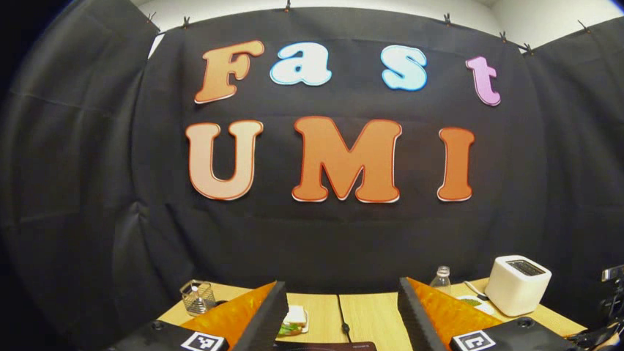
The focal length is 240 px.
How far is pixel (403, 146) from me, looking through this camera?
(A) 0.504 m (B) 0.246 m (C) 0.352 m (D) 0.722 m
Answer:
(D)
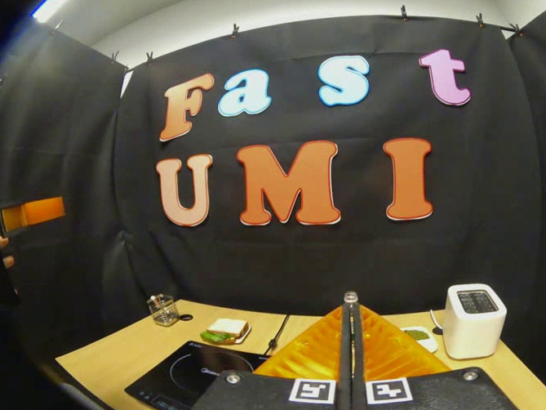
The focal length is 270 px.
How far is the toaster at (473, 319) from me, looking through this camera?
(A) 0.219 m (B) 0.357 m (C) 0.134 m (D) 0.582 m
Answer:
(B)
